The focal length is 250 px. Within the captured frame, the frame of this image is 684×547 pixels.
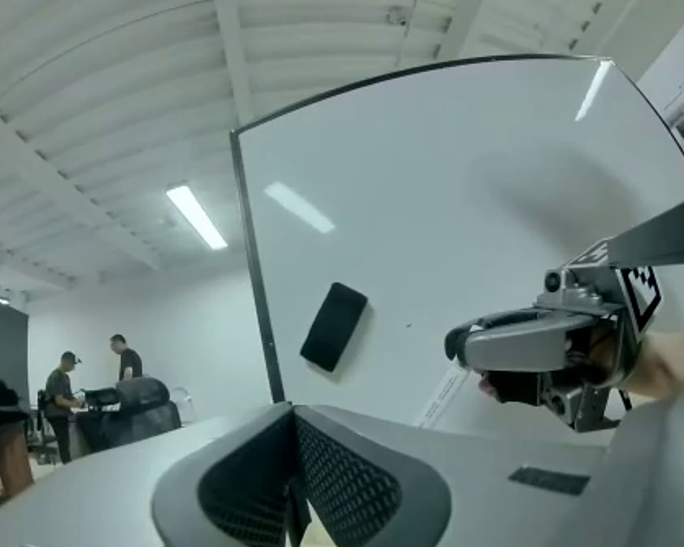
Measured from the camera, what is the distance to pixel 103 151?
4.213 ft

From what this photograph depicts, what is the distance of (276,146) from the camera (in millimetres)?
443

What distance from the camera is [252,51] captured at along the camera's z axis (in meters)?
1.171

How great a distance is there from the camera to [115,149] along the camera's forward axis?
4.366 feet

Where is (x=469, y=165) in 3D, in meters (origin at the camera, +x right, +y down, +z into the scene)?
(0.216, -0.177, 0.383)

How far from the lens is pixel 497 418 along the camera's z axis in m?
0.290

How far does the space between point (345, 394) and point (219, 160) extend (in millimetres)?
2292

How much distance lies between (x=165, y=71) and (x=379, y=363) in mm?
1917

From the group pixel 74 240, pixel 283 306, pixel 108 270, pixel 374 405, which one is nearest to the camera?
pixel 374 405

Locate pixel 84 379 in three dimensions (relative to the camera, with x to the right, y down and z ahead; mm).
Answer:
(-3700, 1590, 2228)

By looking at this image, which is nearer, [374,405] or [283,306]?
[374,405]

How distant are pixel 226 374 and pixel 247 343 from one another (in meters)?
0.500

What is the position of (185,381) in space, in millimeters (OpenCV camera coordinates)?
(-2021, 1443, 2657)

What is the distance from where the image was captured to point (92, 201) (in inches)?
65.03

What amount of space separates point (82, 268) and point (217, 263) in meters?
2.280

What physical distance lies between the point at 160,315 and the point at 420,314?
3.666m

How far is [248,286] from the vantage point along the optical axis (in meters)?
3.213

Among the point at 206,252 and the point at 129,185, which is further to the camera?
the point at 206,252

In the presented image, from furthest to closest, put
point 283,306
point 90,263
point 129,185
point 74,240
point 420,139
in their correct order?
point 90,263, point 74,240, point 129,185, point 420,139, point 283,306

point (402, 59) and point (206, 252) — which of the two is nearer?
point (402, 59)

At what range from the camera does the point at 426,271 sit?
1.149 ft

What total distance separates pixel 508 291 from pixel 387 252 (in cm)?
18.4

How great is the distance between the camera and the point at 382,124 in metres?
0.423
